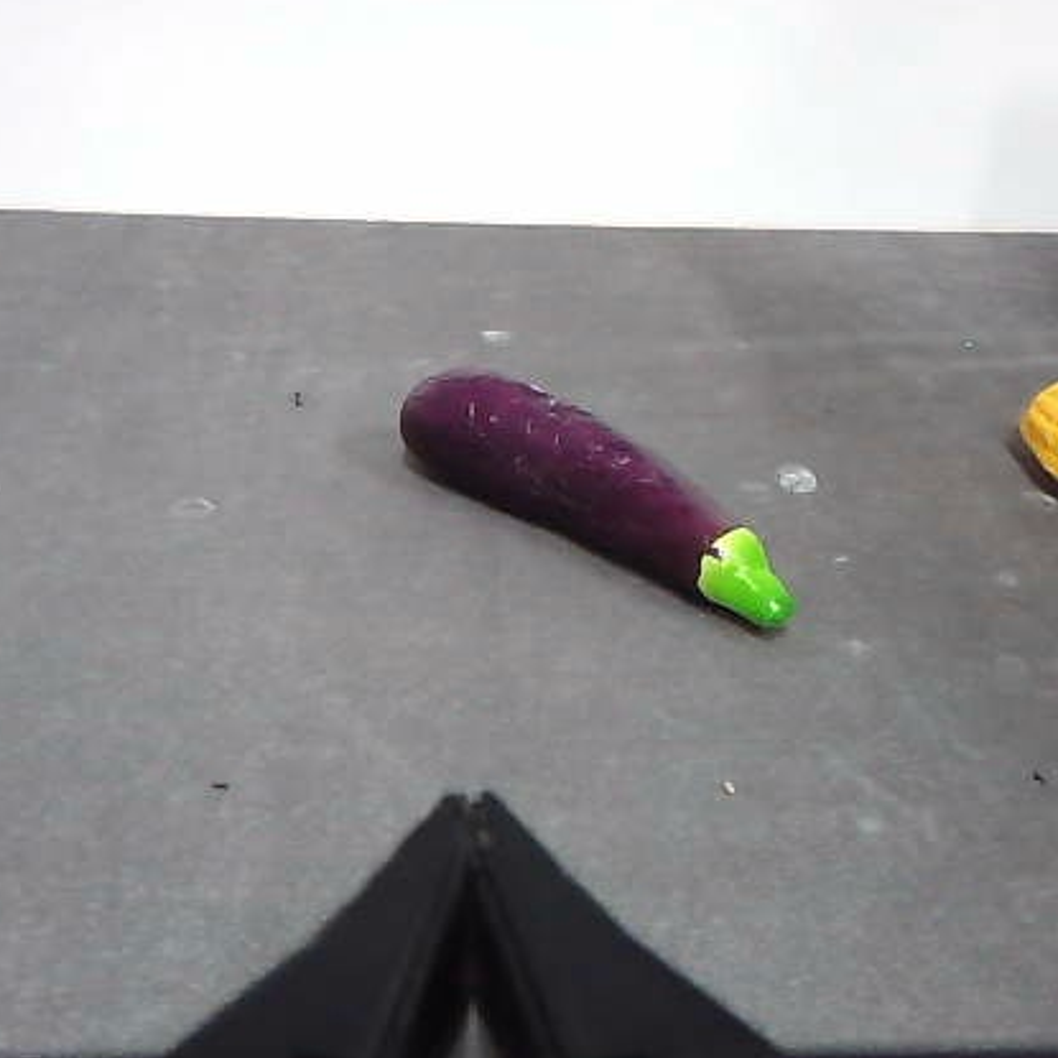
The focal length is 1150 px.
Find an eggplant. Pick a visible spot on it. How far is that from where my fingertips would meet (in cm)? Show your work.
Where the fingertips would meet: at (477, 876), depth ≈ 12.3 cm
Eggplant: at (503, 442), depth ≈ 40.6 cm
Forward = object depth − fingertip depth = 40.6 − 12.3 = 28.3 cm
Right of the fingertips ≈ 1.2 cm
Down from the fingertips ≈ -8.4 cm
Straight-line distance = √(forward² + right² + down²) = √(28.3² + 1.2² + (-8.4)²) = 29.5 cm
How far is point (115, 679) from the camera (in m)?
0.334
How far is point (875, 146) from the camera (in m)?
0.718
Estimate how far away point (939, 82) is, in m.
0.699
